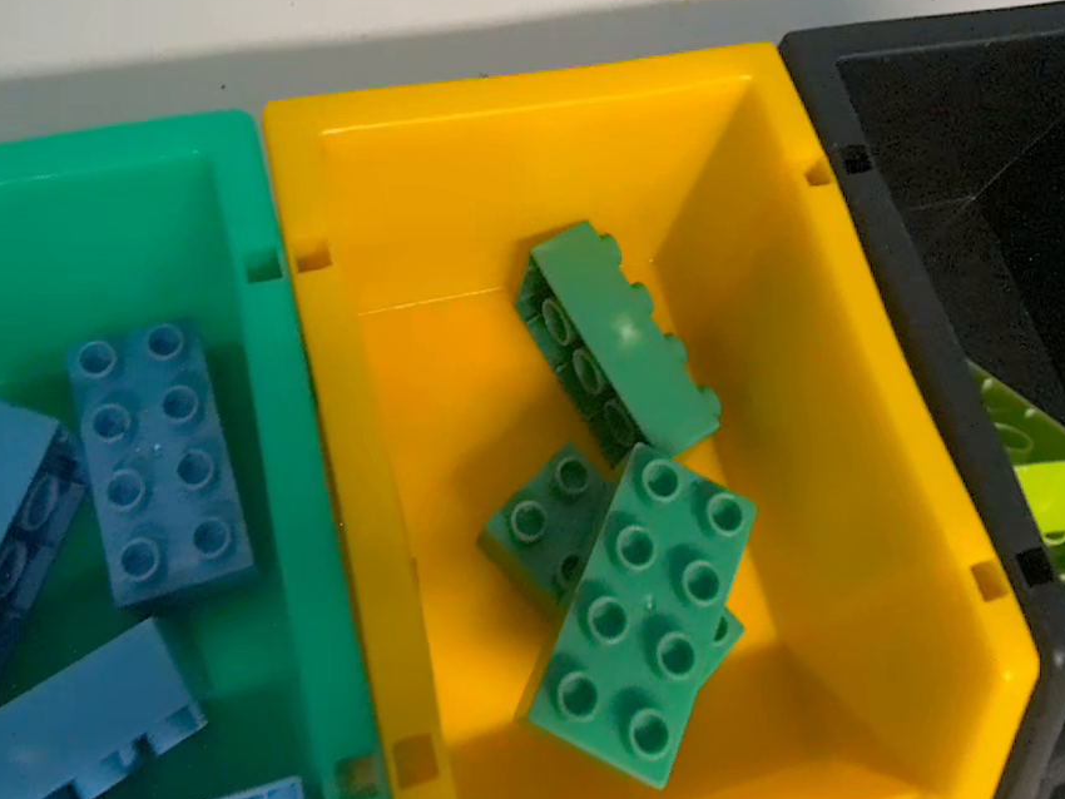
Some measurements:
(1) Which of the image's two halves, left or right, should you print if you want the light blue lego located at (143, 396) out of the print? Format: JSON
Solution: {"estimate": "right"}
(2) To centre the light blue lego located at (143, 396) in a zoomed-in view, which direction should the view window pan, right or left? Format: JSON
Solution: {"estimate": "left"}
